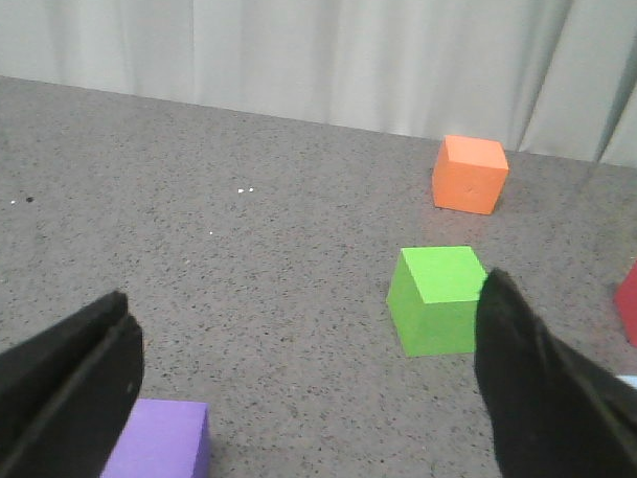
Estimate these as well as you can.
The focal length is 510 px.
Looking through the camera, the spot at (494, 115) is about 0.67 m away.
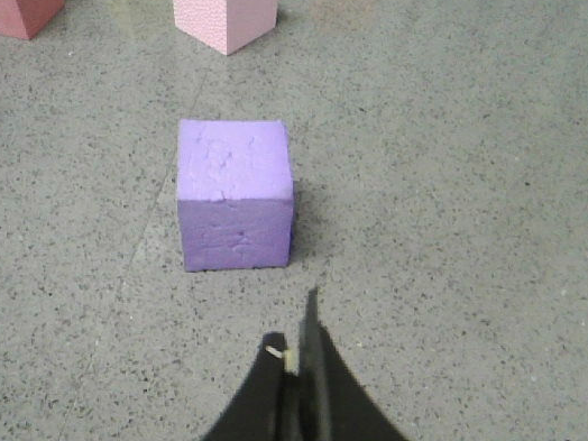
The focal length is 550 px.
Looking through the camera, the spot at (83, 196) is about 0.34 m away.
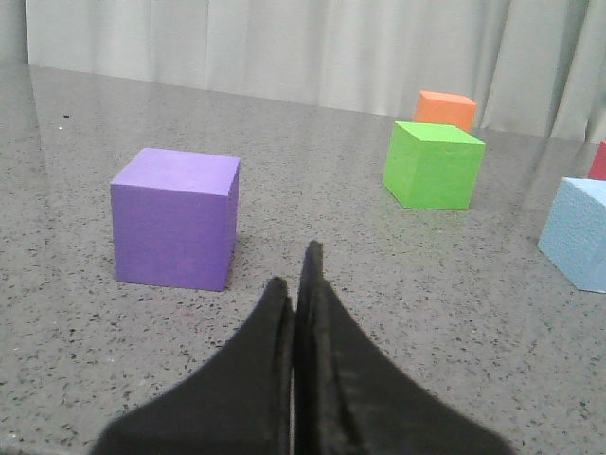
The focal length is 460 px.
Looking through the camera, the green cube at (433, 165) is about 0.39 m away.
